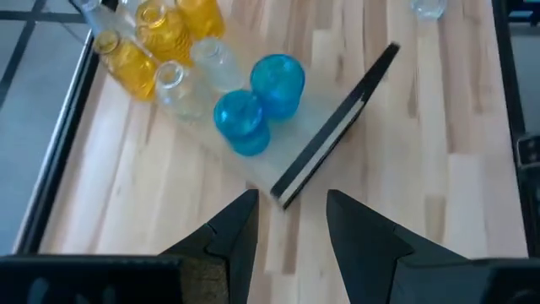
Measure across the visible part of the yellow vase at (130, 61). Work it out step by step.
Real size ≈ 5.3 cm
Edges: (115, 78), (142, 50)
Size in pixels = √((142 − 115)² + (78 − 50)²) = 39 px
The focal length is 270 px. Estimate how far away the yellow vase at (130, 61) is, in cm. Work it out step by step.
Distance from the camera = focal length × real size ÷ size in pixels = 270 × 5.3 ÷ 39 = 36.7 cm
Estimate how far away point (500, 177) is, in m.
0.405
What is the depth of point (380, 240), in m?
0.067
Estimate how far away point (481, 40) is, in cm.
47.2
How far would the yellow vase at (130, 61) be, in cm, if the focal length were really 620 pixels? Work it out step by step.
Distance from the camera = focal length × real size ÷ size in pixels = 620 × 5.3 ÷ 39 = 84.3 cm
